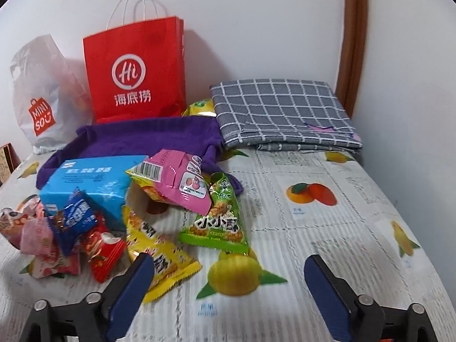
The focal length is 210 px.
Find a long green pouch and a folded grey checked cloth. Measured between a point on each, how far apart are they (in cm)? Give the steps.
Long green pouch: pixel (221, 222), depth ≈ 20.6 cm
Folded grey checked cloth: pixel (286, 114), depth ≈ 44.1 cm
Offset across the image ≈ 25.8 cm
Depth offset = 44.1 - 20.6 = 23.5 cm
Distance = √(offset across the image² + depth offset²) = √(25.8² + 23.5²) = 34.9 cm
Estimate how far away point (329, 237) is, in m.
0.232
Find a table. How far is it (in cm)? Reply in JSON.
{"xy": [292, 324], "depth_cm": 15.4}
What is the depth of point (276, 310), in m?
0.166
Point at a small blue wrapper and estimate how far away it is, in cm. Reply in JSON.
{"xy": [76, 219], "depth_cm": 17.3}
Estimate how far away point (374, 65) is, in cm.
36.9
